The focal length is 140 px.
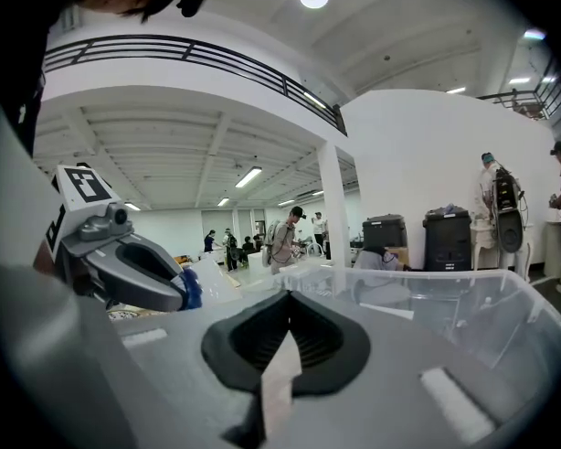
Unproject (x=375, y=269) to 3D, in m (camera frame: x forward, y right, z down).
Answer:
(1.154, 0.926, 0.445)

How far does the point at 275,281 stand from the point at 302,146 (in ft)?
8.564

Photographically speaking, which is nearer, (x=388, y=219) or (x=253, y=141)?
(x=388, y=219)

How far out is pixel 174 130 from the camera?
143.1cm

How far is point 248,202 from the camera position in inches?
194.13

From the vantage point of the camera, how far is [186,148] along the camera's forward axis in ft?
6.287

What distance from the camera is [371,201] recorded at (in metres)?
2.204

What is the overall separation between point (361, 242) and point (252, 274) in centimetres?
313.2

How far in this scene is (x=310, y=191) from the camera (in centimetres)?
465.5

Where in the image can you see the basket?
(432, 275)

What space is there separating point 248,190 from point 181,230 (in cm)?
302.2

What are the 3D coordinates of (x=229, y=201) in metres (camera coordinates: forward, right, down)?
(4.891, -1.860, -0.833)

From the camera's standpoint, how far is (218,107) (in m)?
1.111

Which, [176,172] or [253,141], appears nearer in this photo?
[253,141]

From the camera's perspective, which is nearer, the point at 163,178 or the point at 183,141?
the point at 183,141

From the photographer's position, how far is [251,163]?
9.377 feet

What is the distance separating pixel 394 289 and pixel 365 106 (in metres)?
3.390

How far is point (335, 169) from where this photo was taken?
1921mm
